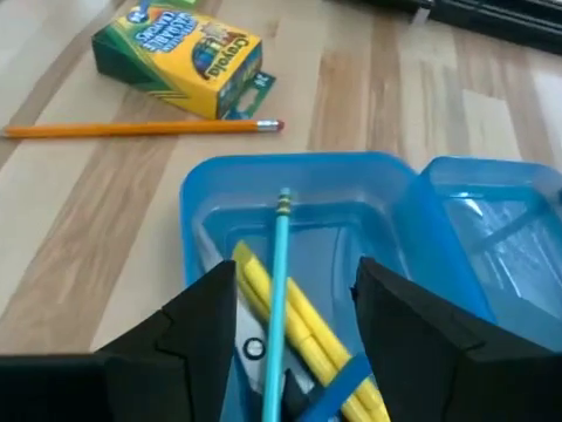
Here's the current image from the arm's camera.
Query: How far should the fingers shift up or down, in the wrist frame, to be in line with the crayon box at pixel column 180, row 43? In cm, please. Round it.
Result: up: 7 centimeters
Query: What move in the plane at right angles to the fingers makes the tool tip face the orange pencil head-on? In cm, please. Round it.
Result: left: 9 centimeters; up: 2 centimeters
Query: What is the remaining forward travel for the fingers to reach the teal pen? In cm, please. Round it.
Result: 8 centimeters
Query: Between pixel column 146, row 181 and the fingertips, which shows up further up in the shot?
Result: pixel column 146, row 181
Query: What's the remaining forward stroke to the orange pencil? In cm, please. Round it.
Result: 16 centimeters
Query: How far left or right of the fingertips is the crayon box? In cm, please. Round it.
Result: left: 7 centimeters
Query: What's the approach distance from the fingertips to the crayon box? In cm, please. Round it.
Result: 20 centimeters
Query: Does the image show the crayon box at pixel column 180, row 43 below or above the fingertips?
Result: above
